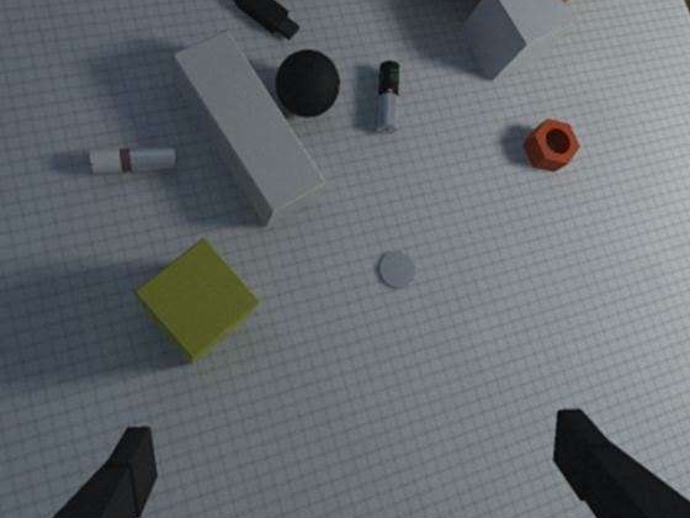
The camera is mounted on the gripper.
Q1. Is my end effector aligned on the battery seen at (388,98) inside 5 centimetres? (Y/N)
A1. N

Q2. Alignment to the ball, two components please: lateral and vertical.
A2. left: 1.5 centimetres; up: 10.1 centimetres

Q3. Still short of the block seen at (196,300) after the jaws advance 30 centimetres straight ahead? (Y/N)
A3. N

Q4. What planar nudge makes the fingers point straight at the nut?
A4. right: 17.5 centimetres; up: 6.2 centimetres

Q5. Figure out whether pixel (295,492) lies left or right of the hand.
A5. left

Q6. Robot self-check: advance 50 centimetres in gripper direction; still short of the coin? (Y/N)
A6. N

